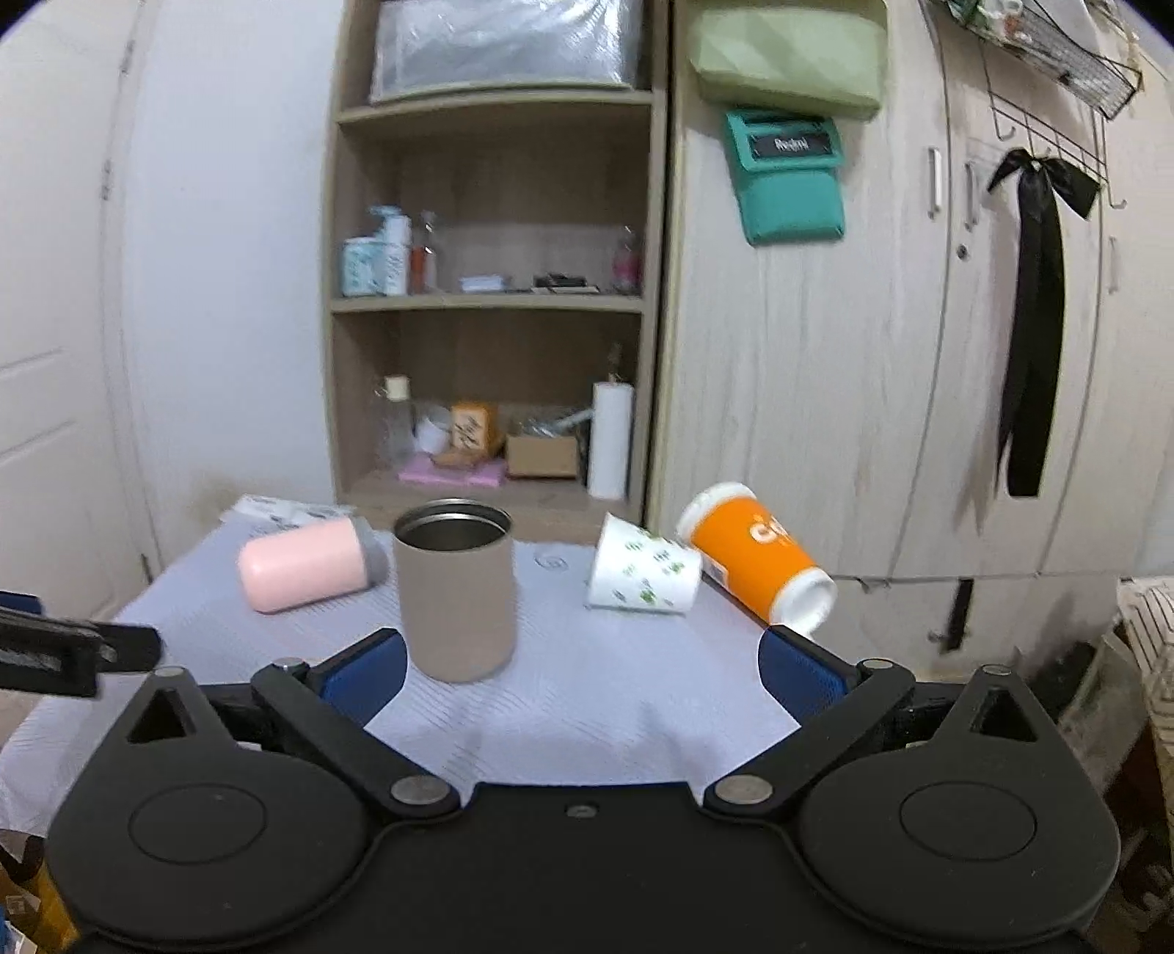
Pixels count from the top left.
Someone wants to drag the orange cup seen at x=756, y=561 to the taupe metal-lined cup seen at x=456, y=590. Do they drag it right or left in the picture?
Left.
Is the orange cup seen at x=756, y=561 found to the left or right of the pink cup seen at x=312, y=563 in this wrist-cam image?
Right.
Is the taupe metal-lined cup seen at x=456, y=590 too wide for a 30 millimetres grip?
Yes.
